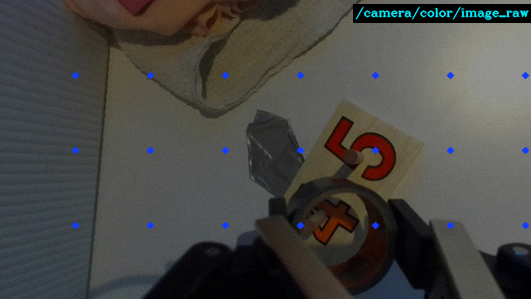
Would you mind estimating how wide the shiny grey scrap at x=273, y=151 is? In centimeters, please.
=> around 4.3 cm
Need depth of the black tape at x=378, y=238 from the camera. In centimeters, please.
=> around 16.4 cm
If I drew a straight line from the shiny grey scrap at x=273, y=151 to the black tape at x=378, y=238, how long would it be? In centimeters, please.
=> around 10.4 cm
